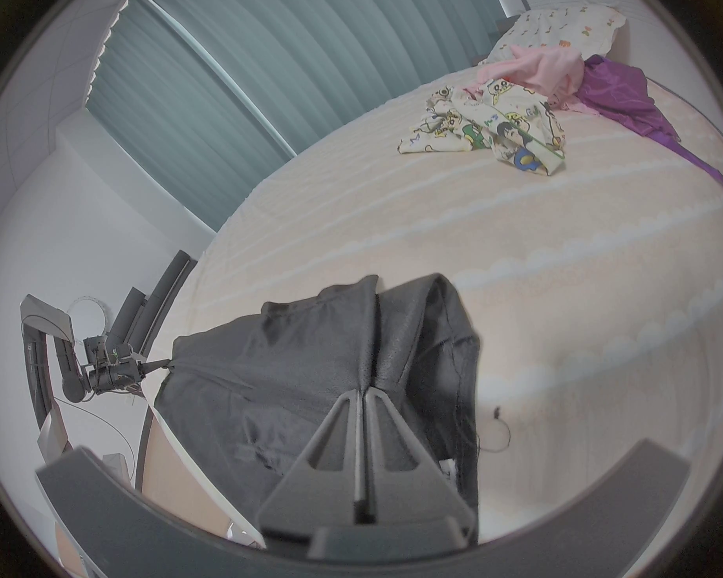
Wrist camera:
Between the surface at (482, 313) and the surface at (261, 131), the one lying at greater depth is the surface at (261, 131).
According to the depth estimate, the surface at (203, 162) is 139.1 cm from the camera.
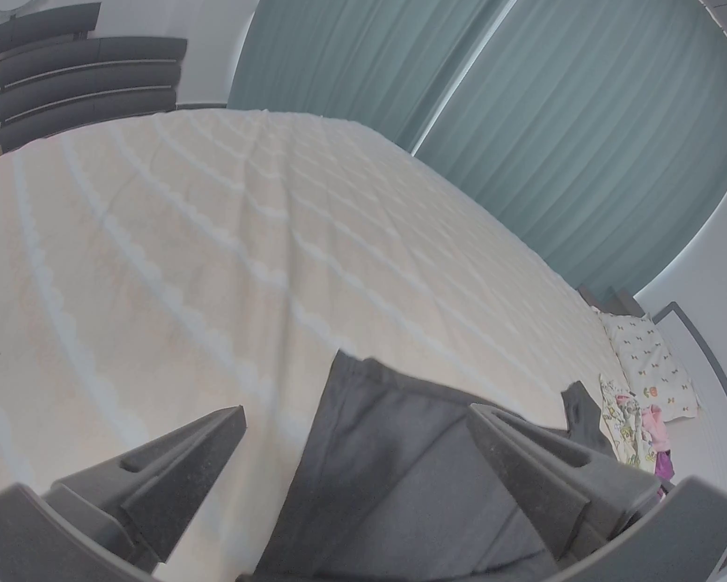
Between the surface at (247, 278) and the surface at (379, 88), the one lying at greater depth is the surface at (379, 88).
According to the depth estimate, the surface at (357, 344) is 21.1 cm from the camera.
